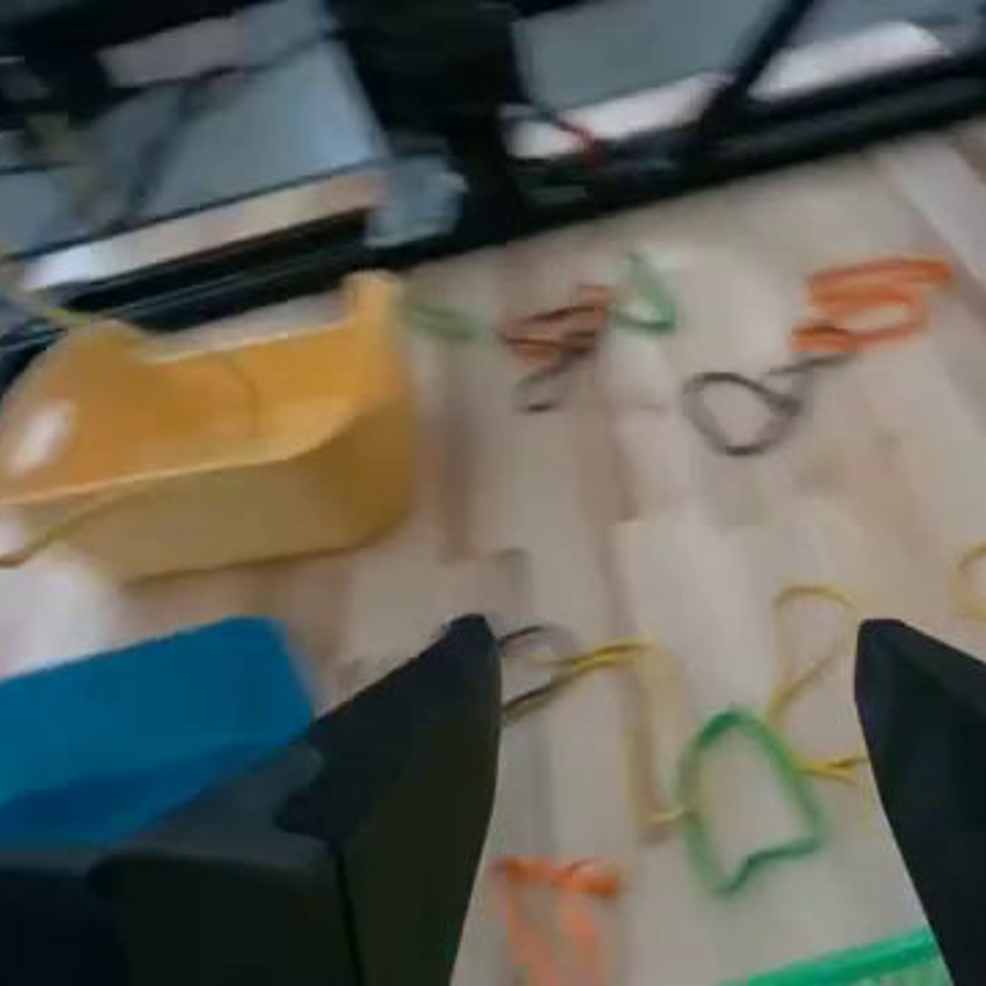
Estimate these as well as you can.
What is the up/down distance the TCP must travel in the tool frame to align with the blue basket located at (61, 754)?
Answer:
Down 17.2cm.
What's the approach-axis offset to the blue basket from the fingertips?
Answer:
21.6cm.
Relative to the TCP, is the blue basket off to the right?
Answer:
No.
